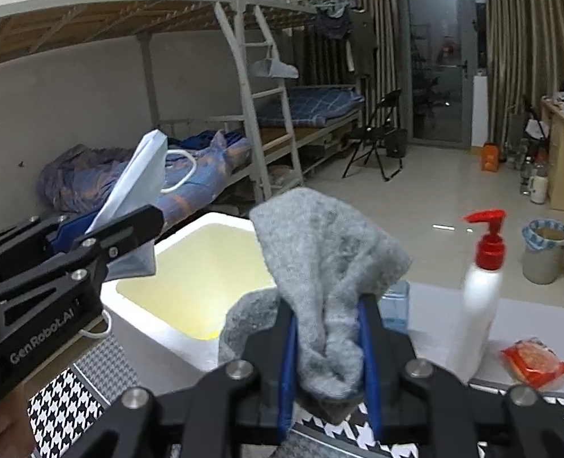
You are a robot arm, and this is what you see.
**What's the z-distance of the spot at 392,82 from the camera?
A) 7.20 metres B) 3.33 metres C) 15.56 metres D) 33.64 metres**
B

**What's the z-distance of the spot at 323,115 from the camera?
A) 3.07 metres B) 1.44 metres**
A

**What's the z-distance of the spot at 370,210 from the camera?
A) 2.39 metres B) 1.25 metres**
A

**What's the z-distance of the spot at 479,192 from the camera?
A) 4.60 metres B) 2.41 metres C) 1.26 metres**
B

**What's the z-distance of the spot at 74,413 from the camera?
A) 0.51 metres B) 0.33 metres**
B

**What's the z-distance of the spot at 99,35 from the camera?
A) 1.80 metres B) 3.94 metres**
A

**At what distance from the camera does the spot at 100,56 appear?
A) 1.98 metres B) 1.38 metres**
A

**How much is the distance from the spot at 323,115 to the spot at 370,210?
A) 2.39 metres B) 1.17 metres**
B

